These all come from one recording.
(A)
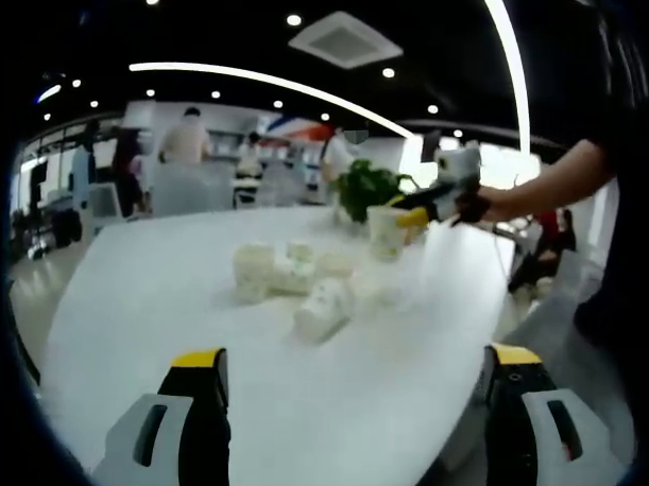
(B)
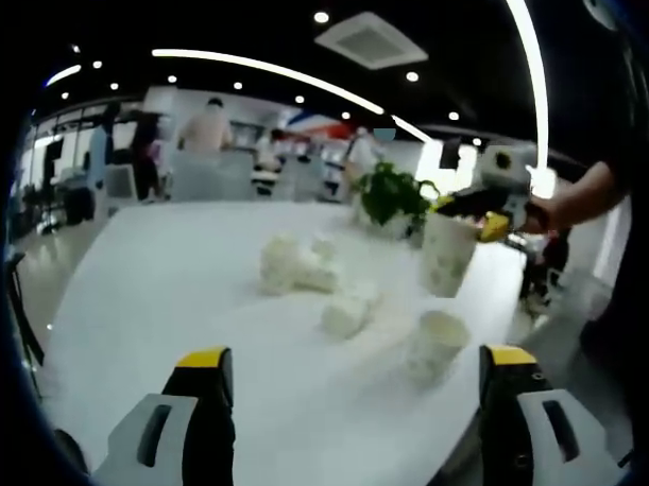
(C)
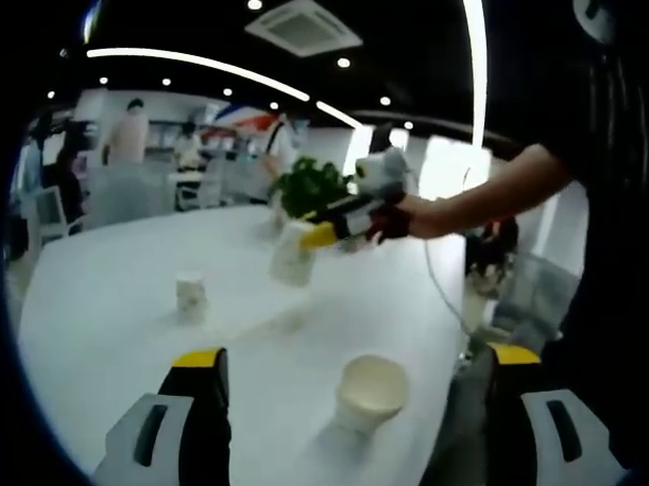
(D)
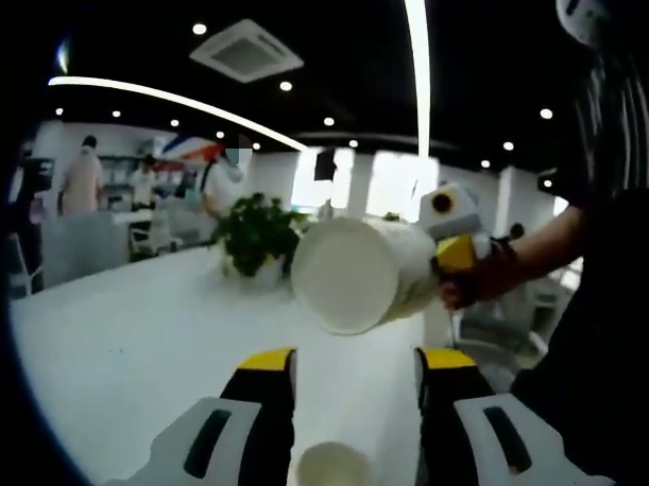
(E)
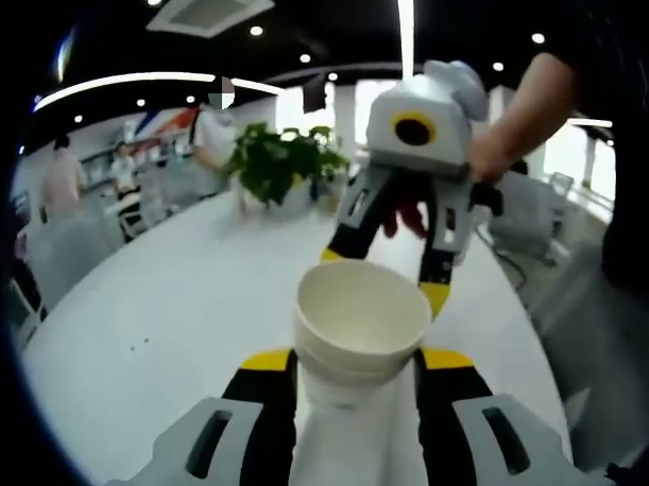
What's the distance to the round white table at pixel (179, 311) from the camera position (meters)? 0.322
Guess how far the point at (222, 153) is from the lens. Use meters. 1.199
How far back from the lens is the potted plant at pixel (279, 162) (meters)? 0.579
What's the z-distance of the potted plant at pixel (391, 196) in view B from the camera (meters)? 0.793
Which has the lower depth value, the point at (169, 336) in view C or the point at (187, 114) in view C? point at (169, 336) in view C
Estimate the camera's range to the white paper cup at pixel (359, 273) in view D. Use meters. 0.091
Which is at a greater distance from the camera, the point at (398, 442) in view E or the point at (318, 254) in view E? point at (318, 254) in view E
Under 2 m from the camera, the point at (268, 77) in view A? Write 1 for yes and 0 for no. 0
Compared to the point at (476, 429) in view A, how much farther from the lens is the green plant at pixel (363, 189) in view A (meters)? 0.644
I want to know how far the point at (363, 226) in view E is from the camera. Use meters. 0.163
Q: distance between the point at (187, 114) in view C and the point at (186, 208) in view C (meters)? 3.143
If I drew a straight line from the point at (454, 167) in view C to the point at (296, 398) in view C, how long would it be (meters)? 5.459
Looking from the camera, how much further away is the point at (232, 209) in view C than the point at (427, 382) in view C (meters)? 0.875
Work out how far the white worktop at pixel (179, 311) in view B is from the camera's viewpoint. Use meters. 0.290
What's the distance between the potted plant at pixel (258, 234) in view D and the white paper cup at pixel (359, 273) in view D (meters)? 0.614
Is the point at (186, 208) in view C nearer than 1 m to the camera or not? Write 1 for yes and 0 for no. 0
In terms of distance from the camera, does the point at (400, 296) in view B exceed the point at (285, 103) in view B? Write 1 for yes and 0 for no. 0
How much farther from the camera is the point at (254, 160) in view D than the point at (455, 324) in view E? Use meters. 5.587
